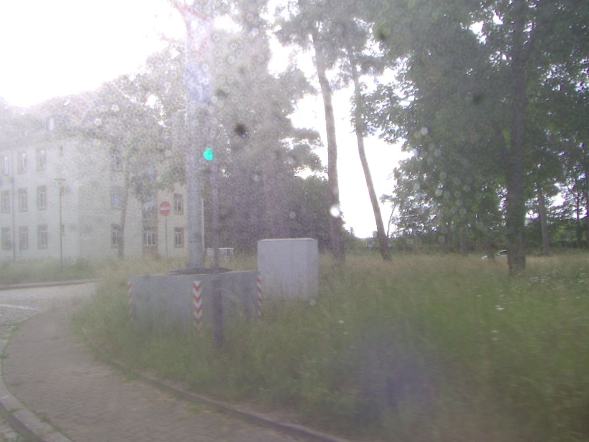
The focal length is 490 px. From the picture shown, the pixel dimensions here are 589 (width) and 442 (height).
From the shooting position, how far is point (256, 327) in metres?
5.88

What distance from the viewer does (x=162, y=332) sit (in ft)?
20.6

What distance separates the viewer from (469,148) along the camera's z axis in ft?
53.6

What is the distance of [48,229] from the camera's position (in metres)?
45.8

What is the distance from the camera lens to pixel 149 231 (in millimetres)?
50829

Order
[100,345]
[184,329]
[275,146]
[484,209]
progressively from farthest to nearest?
[484,209] → [275,146] → [100,345] → [184,329]

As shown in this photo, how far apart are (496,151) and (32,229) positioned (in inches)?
1750

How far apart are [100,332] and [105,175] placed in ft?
138

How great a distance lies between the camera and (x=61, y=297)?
17706 millimetres

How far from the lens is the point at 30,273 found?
26.5m

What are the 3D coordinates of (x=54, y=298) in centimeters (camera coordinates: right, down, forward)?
(-863, 267, 1759)

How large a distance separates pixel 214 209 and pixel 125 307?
8.15ft

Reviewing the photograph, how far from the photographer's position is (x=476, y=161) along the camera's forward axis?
653 inches

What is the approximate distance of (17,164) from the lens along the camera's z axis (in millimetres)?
48669

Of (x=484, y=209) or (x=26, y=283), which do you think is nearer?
(x=484, y=209)

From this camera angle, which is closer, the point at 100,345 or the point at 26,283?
the point at 100,345

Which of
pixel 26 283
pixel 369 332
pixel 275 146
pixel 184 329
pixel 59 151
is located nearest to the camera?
pixel 369 332

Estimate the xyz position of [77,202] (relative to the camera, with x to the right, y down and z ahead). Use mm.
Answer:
(-19233, -1514, 43901)

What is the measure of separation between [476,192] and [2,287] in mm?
21060

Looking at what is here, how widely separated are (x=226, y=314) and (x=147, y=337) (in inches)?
53.9

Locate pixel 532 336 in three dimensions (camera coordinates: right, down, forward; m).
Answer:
(1.88, 0.87, 3.82)

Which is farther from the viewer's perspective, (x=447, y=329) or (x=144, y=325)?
(x=144, y=325)

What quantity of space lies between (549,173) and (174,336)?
1578 cm
